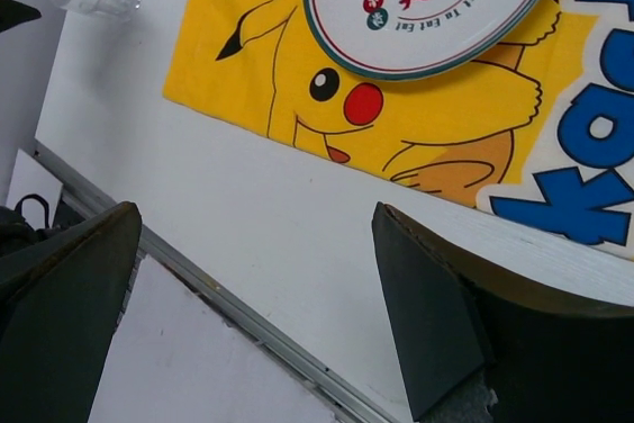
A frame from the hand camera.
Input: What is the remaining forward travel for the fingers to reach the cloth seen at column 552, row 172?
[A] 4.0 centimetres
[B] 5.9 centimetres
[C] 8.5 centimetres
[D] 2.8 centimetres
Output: C
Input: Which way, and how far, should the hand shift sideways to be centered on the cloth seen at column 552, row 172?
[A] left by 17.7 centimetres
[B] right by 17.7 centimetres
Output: B
